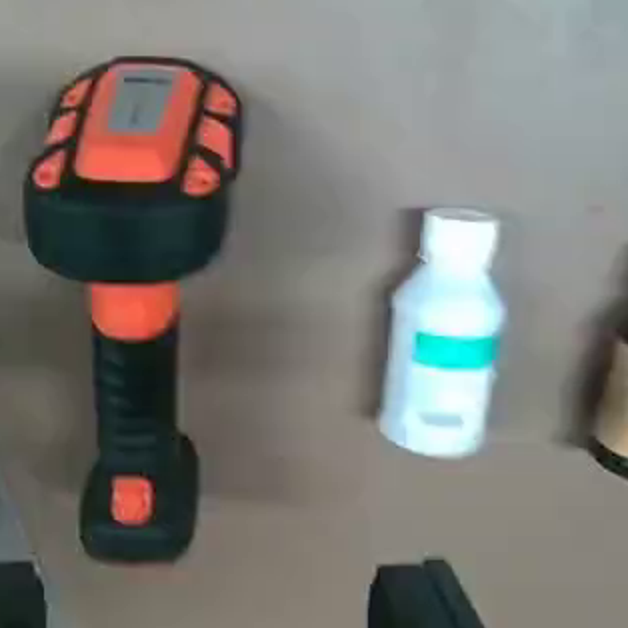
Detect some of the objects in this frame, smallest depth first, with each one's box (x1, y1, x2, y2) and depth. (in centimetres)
orange black handheld scanner: [24, 58, 242, 562], 24.7 cm
white plastic bottle: [380, 208, 506, 458], 31.1 cm

